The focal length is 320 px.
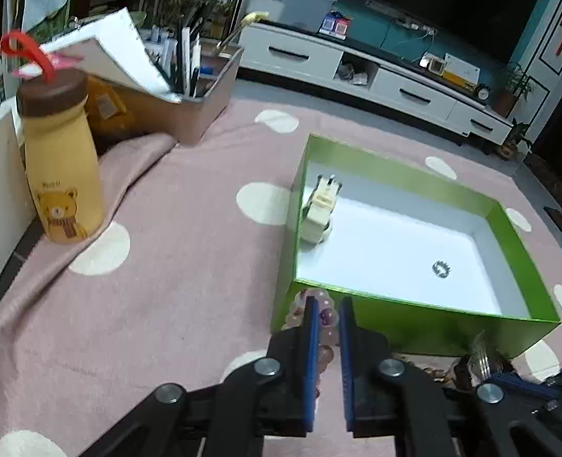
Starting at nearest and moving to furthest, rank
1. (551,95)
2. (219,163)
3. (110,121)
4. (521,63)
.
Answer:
(110,121), (219,163), (521,63), (551,95)

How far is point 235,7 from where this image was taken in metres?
1.517

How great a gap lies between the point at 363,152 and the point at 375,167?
0.081 feet

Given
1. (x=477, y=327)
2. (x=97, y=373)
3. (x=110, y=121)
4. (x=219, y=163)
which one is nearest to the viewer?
(x=97, y=373)

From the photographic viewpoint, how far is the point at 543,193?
1.961 m

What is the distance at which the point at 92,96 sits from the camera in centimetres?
27.3

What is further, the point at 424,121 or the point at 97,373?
the point at 424,121

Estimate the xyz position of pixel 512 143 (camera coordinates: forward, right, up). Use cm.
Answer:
(211.4, 193.6, 73.5)

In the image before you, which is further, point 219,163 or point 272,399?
point 219,163

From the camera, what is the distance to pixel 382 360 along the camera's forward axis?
0.083 m

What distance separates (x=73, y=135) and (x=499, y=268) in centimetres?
46.7

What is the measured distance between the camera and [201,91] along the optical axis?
383mm

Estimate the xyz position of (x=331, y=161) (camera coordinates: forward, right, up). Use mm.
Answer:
(357, 57, 76)

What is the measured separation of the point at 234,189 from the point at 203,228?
0.072m

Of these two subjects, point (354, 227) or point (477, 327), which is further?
point (354, 227)

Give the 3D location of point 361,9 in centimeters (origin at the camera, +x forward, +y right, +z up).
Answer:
(166.2, 47.1, 141.8)

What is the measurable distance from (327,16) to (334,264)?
178.1 cm

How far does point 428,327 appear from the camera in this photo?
0.216 meters

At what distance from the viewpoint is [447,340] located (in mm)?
230

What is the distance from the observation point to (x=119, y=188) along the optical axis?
0.292 meters

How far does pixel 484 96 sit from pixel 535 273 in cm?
223.1

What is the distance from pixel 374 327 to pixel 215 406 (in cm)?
17.7

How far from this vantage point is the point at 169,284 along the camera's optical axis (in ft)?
0.819
